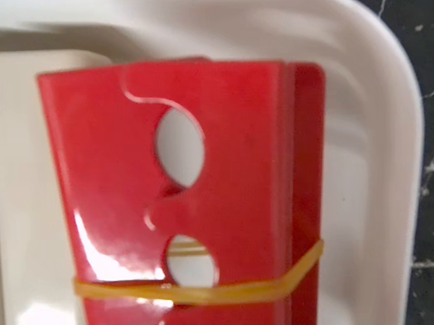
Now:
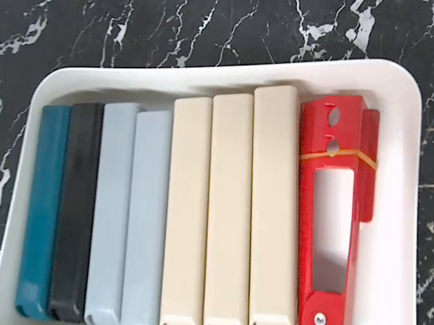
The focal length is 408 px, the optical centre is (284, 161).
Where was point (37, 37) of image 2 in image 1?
out of view
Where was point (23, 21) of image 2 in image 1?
out of view
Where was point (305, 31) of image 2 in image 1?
out of view
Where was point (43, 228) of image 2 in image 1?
out of view
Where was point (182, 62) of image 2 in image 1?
out of view
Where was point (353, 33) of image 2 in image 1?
out of view
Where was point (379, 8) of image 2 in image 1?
out of view
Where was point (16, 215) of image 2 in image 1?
out of view
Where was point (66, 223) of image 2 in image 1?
out of view
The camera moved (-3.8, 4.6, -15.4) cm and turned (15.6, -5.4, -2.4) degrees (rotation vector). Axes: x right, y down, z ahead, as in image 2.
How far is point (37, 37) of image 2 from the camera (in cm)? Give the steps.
Same point in image 1: out of view, so can't triangulate
Estimated depth ~ 36.7 cm
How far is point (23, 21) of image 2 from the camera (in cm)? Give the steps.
Same point in image 1: out of view, so can't triangulate
Estimated depth ~ 37.5 cm
